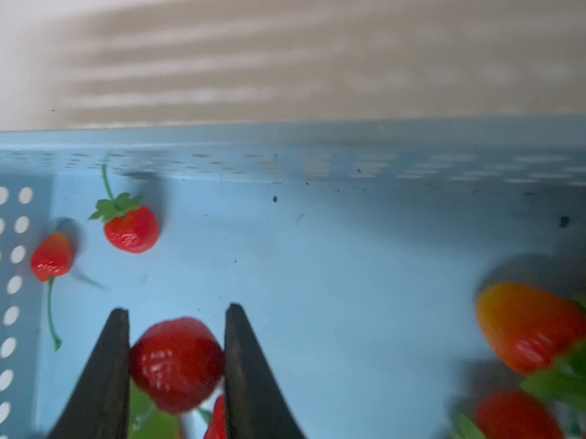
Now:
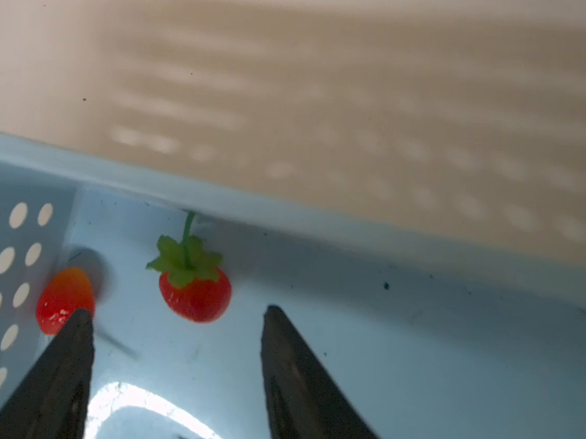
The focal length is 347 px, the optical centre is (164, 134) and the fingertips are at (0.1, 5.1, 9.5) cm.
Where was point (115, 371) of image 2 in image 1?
[94, 302]
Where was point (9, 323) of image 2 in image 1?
[11, 273]
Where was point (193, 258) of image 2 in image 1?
[121, 205]
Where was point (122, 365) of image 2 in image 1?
[98, 297]
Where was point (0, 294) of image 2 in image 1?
out of view
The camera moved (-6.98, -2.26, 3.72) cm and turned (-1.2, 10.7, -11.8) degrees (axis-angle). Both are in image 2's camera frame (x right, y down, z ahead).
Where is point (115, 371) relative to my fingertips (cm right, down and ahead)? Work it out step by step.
In image 1: (94, 302)
Lens distortion: small
Without the rotation = (94, 302) rotated by (1.2, -10.7, 11.8) degrees = (-11, 278)
Parallax in x = -11 − 115 = -126 px
Pixels from centre = -11 − 164 = -175 px
Depth = (focal length × move right − pixels from centre × move ahead) / parallax = (347 × (-6.98) − (-175) × 3.72) / (-126) = (-2422.06 − (-651)) / (-126) = -1771.06 / (-126) = 14.1 cm
Right of the camera ≈ -2.0 cm
Down from the camera ≈ 9.0 cm
Offset = (right, down, depth) − fingertips = (-2.0, 9.0, 14.1) − (0.1, 5.1, 9.5) = (-2.1, 3.9, 4.6) cm
If I closed now, would that point be between the fingertips? no
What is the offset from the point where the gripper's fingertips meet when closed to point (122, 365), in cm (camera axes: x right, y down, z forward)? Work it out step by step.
In image 1: (98, 297)
Lens distortion: small
Without the rotation = (98, 297) rotated by (1.2, -10.7, 11.8) degrees = (-5, 274)
Parallax in x = -5 − 122 = -127 px
Pixels from centre = -5 − 164 = -169 px
Depth = (focal length × move right − pixels from centre × move ahead) / parallax = (347 × (-6.98) − (-169) × 3.72) / (-127) = (-2422.06 − (-628.68)) / (-127) = -1793.38 / (-127) = 14.1 cm
Right of the camera ≈ -1.7 cm
Down from the camera ≈ 8.8 cm
Offset = (right, down, depth) − fingertips = (-1.7, 8.8, 14.1) − (0.1, 5.1, 9.5) = (-1.8, 3.7, 4.6) cm
If I closed now, would that point be between the fingertips? no
